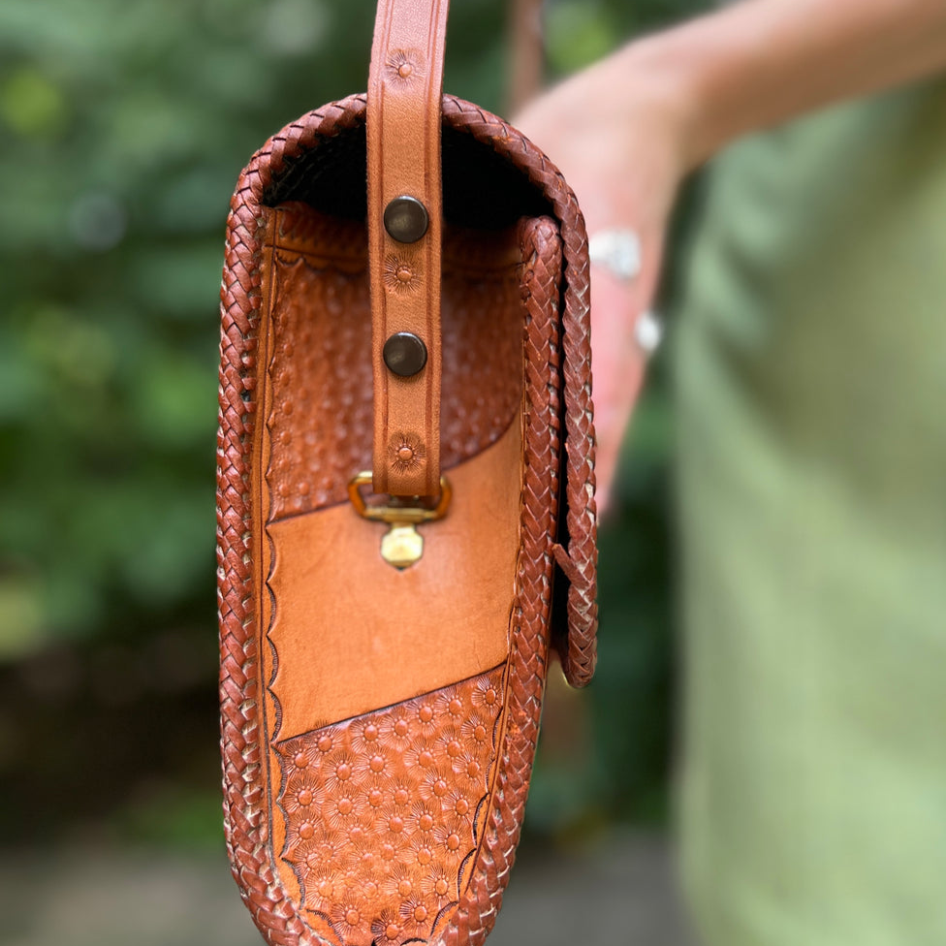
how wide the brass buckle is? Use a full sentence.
In reality, the brass buckle is 1.1 in wide.
